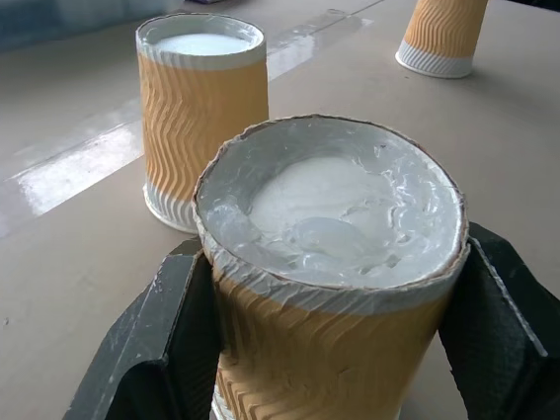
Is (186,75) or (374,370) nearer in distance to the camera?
(374,370)

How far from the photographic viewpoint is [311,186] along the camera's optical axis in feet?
0.286

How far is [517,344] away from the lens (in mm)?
61

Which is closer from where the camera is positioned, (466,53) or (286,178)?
(286,178)

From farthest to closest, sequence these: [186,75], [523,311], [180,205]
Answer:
[180,205] → [186,75] → [523,311]

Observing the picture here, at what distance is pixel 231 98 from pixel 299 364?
12.4 centimetres

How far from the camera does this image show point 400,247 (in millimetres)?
74

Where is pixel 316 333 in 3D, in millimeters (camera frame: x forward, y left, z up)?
(69, -6, -22)

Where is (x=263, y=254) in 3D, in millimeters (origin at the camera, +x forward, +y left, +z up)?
(71, 3, -8)

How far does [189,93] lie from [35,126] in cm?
15.1

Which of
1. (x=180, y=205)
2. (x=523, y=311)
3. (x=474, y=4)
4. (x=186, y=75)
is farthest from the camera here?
(x=474, y=4)

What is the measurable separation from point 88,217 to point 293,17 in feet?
1.189

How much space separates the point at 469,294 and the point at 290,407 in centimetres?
4.4

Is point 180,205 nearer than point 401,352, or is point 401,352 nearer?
point 401,352

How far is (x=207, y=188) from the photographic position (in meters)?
0.084

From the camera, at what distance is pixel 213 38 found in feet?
0.584

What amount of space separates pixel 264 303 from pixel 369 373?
26 mm

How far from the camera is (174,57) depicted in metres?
0.156

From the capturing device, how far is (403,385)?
0.088 meters

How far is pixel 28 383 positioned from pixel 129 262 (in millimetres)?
58

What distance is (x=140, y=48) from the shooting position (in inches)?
6.41

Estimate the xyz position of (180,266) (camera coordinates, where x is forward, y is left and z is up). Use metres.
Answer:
(0.082, 0.021, -0.012)

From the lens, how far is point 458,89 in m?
0.342
